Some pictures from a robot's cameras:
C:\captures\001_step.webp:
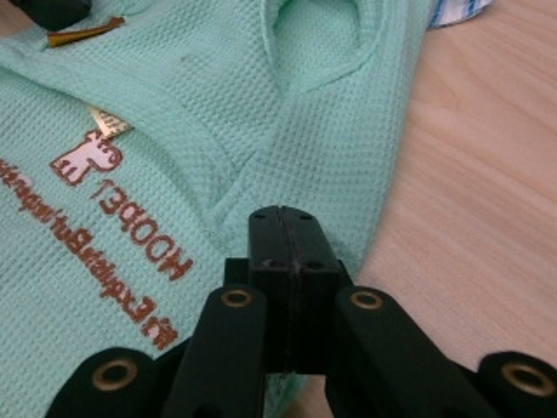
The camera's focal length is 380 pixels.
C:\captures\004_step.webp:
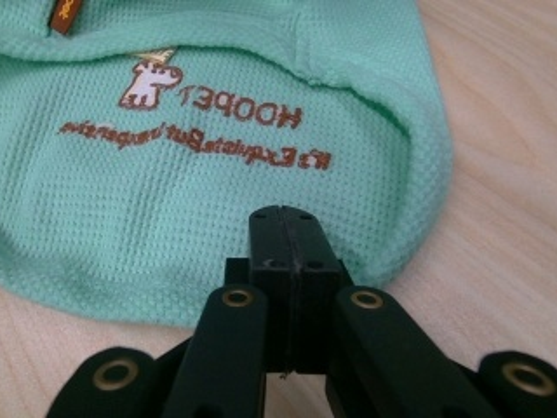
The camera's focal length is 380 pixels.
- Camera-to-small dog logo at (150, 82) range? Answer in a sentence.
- It's about 5.3 in away.
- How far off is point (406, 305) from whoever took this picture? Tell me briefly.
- 4.4 in.
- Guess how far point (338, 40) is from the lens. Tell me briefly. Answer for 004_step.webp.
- Looks like 5.7 in.
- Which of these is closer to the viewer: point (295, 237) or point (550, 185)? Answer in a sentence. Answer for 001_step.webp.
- That's point (295, 237).
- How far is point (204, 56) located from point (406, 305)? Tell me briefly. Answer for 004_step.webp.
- Approximately 4.3 in.
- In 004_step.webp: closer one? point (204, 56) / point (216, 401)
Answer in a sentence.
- That would be point (216, 401).
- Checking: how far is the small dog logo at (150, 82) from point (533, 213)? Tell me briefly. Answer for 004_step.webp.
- Somewhere around 5.2 in.
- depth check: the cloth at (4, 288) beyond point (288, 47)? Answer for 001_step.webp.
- no
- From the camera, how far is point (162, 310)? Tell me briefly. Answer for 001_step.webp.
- Somewhere near 4.4 in.
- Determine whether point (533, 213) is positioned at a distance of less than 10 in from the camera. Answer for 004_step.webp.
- yes
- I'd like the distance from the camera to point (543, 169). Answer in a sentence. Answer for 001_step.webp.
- Point (543, 169) sits about 5.2 in away.
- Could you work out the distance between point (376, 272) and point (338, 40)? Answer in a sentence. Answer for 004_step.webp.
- They're about 3.6 in apart.
